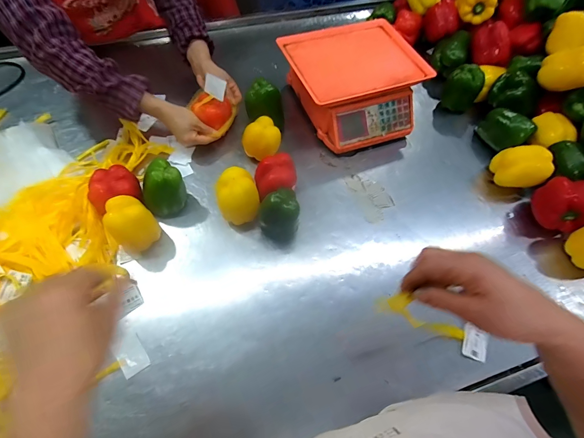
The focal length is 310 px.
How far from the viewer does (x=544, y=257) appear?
2.078 feet

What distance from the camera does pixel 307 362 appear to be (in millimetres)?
506

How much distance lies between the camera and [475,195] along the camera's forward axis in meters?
0.702

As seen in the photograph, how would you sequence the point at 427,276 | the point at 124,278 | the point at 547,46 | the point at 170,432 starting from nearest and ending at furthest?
the point at 427,276, the point at 170,432, the point at 124,278, the point at 547,46

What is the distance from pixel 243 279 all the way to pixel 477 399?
1.276 ft

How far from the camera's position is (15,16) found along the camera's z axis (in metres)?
0.527

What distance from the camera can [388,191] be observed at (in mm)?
686

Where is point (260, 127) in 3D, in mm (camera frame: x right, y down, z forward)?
(-66, -190, 650)

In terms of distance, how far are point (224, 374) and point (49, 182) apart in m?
0.496

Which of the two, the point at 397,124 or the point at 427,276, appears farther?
the point at 397,124

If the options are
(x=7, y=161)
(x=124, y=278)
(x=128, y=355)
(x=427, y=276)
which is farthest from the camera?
(x=7, y=161)

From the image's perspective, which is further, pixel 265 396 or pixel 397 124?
pixel 397 124

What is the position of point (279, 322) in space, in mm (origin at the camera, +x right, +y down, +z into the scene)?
(-20, 176, 528)

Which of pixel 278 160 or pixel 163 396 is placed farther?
pixel 278 160

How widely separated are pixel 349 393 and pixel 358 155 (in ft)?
1.630

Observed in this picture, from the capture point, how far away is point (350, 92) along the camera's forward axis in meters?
0.672

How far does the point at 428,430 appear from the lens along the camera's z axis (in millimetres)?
250

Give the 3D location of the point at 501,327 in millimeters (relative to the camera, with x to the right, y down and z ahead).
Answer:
(190, 98, 282)

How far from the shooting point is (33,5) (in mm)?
529

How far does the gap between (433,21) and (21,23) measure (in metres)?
0.930

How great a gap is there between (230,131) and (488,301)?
2.067 ft

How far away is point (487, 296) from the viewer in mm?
283

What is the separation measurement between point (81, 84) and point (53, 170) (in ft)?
0.617
